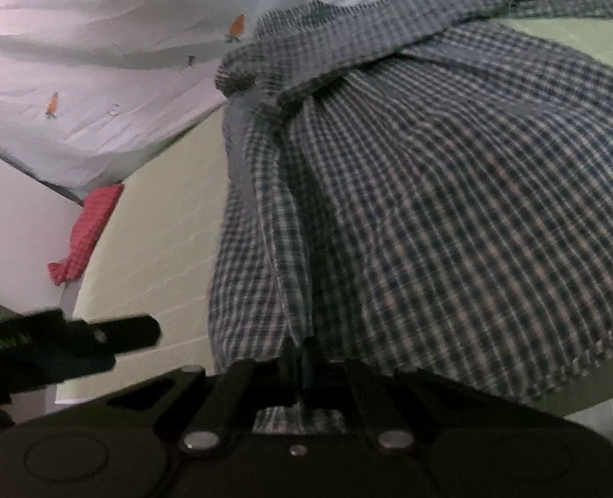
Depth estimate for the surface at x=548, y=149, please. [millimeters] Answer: 160 millimeters
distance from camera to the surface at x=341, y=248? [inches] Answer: 8.6 inches
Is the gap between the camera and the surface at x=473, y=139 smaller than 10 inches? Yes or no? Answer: Yes
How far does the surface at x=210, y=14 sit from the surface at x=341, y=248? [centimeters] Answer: 57.8 centimeters
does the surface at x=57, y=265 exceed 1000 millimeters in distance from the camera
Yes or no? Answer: No
